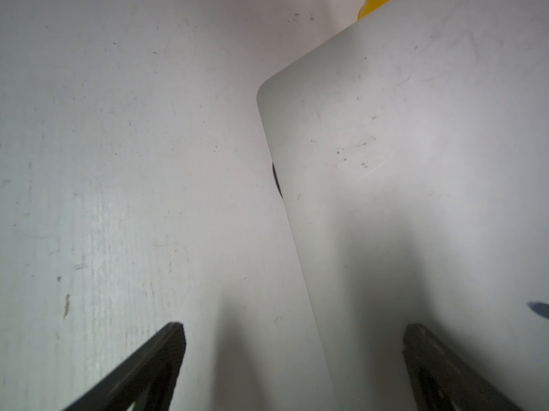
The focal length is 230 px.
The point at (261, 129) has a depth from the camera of 168 mm.
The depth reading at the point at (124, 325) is 122 mm.
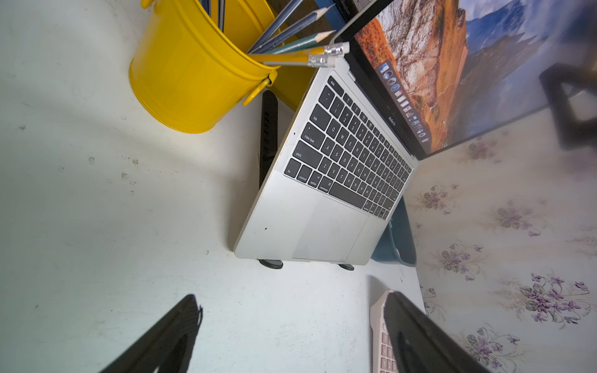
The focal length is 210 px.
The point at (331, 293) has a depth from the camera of 329 mm.
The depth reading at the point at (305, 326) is 269 mm.
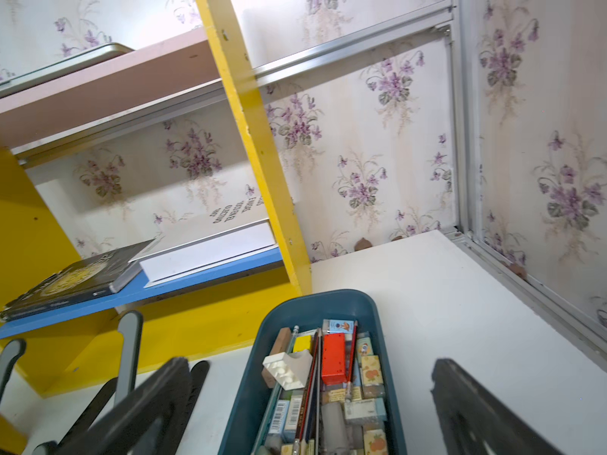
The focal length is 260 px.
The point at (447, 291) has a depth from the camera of 411 mm.
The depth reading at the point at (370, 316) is 341 mm.
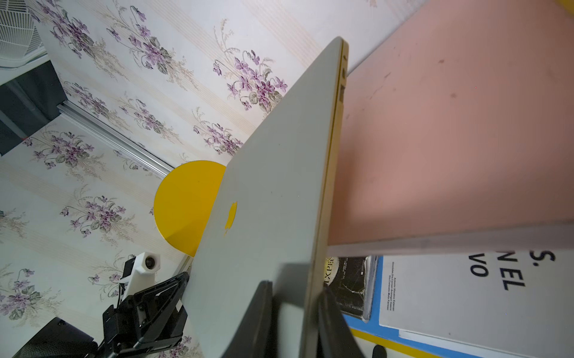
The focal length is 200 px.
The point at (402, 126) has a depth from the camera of 107 mm.
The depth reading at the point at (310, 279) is 77 mm.
